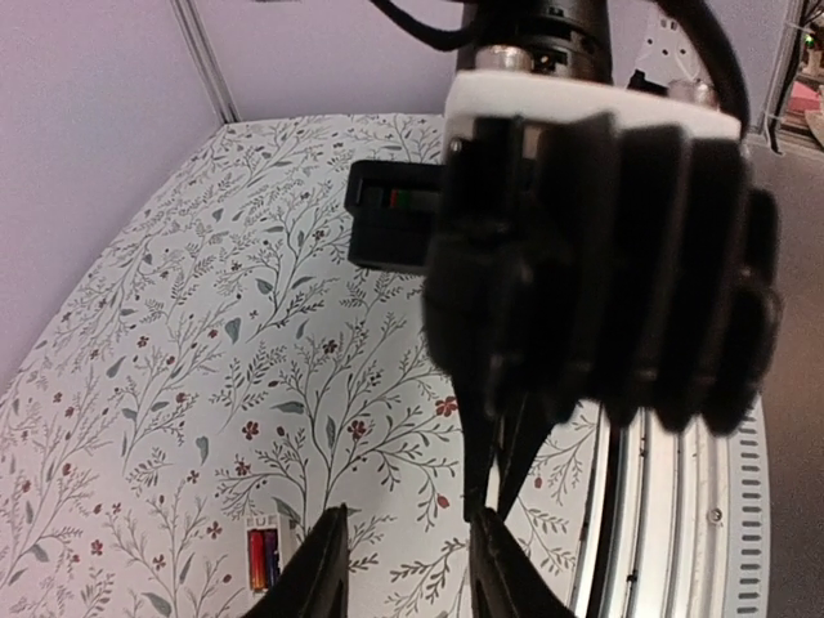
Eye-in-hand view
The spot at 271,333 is 0.0 in above the table.
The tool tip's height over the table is 8.4 in.
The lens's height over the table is 12.4 in.
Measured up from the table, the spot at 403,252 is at 9.5 in.
